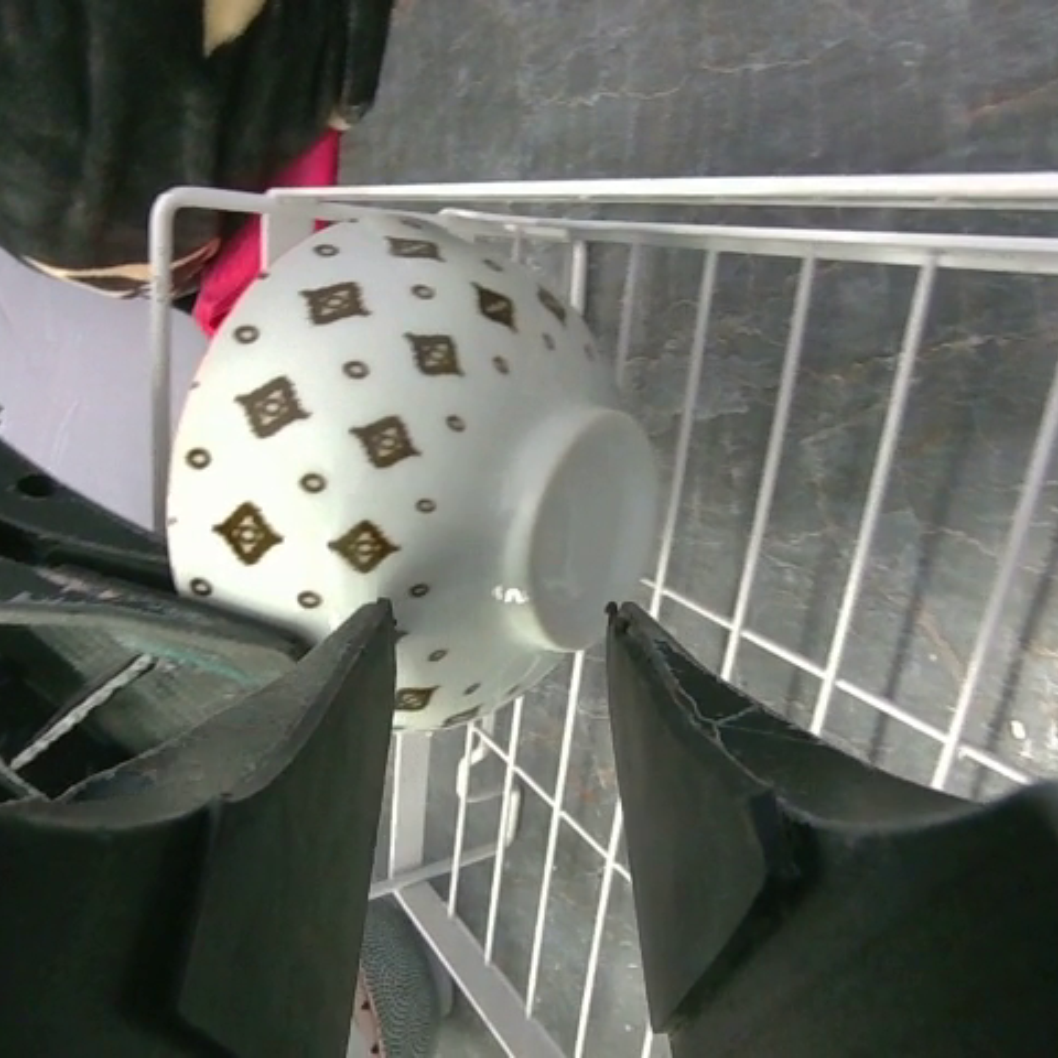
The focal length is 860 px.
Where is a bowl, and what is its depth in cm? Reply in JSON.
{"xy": [404, 430], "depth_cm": 14.7}
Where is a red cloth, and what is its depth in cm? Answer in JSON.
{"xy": [232, 270], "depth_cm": 55.6}
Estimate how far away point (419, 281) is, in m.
0.156
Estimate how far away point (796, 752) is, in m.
0.083
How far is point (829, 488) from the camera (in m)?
0.222
